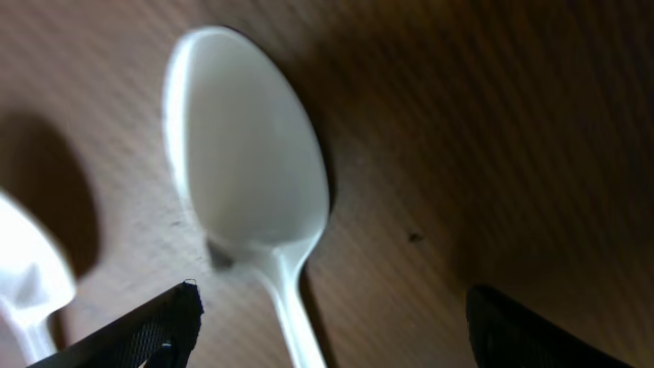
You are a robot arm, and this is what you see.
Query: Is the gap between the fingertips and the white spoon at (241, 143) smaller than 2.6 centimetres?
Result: No
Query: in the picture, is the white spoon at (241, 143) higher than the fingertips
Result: Yes
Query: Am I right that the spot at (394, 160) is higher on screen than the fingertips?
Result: Yes
